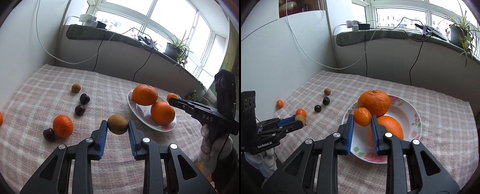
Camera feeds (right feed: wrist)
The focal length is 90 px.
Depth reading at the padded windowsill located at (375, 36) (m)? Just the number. 0.369
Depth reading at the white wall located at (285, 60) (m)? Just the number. 0.297
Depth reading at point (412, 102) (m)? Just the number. 0.255
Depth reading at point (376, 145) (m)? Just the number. 0.072
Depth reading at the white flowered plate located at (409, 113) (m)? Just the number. 0.198
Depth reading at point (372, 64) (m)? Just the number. 0.463
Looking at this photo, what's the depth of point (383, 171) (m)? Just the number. 0.127
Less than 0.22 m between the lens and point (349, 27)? nope
